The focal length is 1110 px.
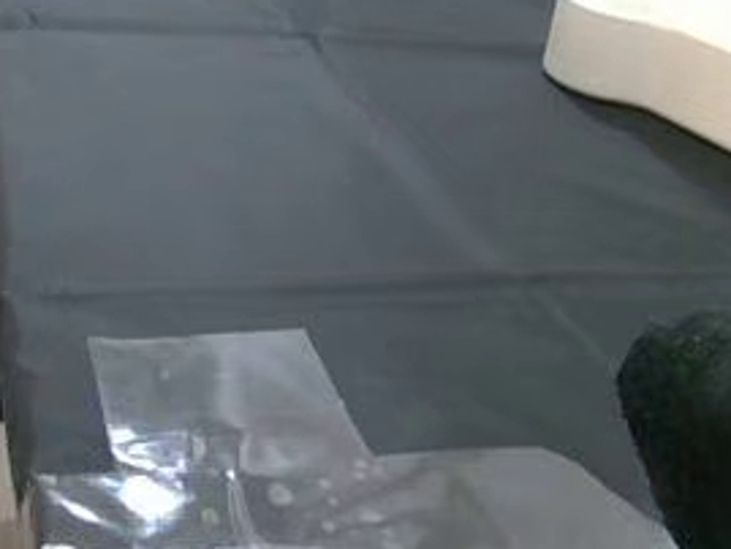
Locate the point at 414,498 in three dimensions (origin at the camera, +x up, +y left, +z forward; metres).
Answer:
(-0.047, -0.010, 0.235)

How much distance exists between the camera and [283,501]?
22.6 cm

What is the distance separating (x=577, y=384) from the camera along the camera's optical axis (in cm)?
28.4

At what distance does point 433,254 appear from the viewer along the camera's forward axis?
0.332 metres

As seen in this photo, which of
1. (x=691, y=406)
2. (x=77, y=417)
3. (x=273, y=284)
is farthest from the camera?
(x=273, y=284)

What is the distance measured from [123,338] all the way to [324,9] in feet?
0.948

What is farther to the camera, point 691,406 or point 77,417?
point 77,417

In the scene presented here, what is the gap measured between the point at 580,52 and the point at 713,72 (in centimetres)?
5.3

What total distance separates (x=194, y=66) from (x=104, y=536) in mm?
258

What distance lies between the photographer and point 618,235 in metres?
0.365

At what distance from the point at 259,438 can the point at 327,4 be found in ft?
1.077

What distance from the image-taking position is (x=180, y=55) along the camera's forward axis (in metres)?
0.437

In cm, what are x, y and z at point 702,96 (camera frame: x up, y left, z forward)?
(6.8, -12.8, 45.2)

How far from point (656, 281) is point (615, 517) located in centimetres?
11.5

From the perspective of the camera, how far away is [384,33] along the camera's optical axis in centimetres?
50.1

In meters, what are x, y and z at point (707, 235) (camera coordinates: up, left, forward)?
(0.012, -0.109, 0.377)

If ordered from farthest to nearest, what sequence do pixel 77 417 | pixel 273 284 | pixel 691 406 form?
pixel 273 284, pixel 77 417, pixel 691 406

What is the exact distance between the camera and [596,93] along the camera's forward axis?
1.560 ft

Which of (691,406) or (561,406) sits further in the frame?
(561,406)

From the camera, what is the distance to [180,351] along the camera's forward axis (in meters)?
0.266

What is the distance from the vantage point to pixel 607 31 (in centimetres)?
46.7

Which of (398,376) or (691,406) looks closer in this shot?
(691,406)

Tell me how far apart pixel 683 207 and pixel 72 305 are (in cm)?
21.6
